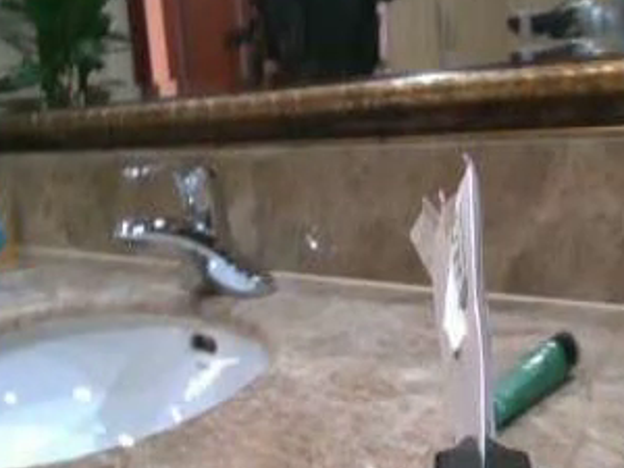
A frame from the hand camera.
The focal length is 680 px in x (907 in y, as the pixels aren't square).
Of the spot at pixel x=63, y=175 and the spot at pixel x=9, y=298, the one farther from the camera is the spot at pixel x=63, y=175.
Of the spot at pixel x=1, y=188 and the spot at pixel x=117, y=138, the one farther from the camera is the spot at pixel x=1, y=188.
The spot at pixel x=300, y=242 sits 87.1 cm from the camera.
